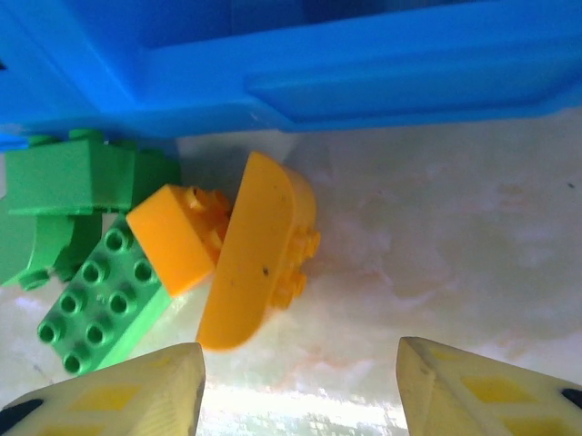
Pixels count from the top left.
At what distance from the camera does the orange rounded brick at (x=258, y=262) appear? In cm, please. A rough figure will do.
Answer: about 10 centimetres
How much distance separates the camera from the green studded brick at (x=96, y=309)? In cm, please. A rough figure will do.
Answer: about 13 centimetres
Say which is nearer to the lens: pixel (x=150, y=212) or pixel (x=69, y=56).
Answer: pixel (x=69, y=56)
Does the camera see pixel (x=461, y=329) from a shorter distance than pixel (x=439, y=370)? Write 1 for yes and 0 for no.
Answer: 0
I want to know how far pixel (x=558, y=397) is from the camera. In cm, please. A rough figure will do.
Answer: about 6 centimetres
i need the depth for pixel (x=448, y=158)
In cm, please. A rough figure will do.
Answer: about 12 centimetres
